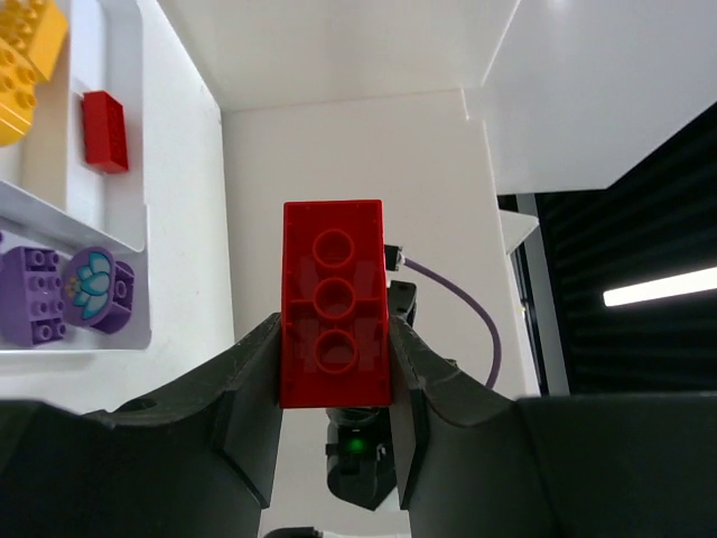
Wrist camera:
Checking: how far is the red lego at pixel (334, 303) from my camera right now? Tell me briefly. The red lego at pixel (334, 303) is at a depth of 13 cm.
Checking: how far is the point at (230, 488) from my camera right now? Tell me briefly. The point at (230, 488) is at a depth of 8 cm.
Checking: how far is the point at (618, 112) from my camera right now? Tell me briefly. The point at (618, 112) is at a depth of 107 cm.
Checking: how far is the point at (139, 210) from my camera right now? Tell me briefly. The point at (139, 210) is at a depth of 40 cm.
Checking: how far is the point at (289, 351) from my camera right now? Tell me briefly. The point at (289, 351) is at a depth of 13 cm.
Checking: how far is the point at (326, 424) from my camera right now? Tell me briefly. The point at (326, 424) is at a depth of 82 cm.
